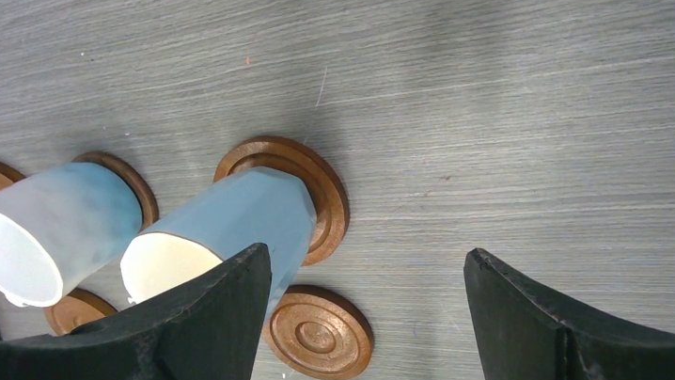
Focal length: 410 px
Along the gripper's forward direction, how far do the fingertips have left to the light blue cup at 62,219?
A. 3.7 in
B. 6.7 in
A
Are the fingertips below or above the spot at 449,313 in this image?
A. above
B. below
A
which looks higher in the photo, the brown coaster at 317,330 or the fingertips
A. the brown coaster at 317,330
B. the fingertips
B
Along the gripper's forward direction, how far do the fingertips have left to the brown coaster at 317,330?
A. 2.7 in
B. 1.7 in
A
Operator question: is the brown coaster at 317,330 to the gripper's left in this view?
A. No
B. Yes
B
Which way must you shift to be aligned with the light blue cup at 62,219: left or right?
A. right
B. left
B
